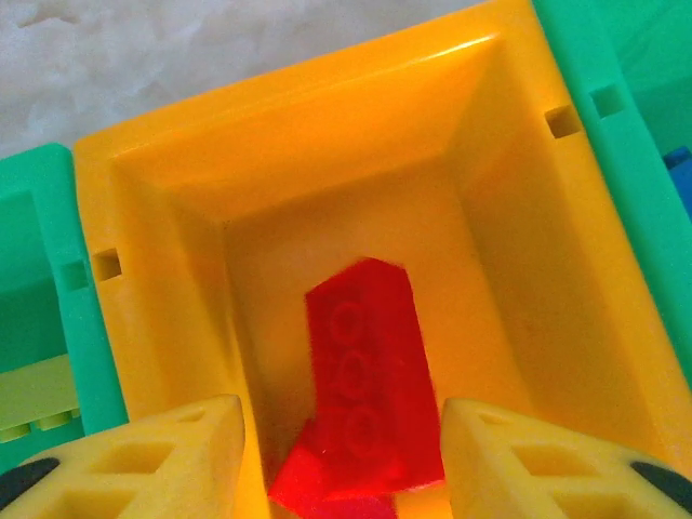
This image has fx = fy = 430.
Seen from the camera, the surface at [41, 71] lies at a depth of 20 cm.
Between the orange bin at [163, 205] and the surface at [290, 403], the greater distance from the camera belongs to the surface at [290, 403].
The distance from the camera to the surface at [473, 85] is 12 cm.
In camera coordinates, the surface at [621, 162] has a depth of 9 cm.
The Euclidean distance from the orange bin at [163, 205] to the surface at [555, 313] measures 12 cm.
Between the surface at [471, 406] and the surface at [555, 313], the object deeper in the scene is the surface at [555, 313].
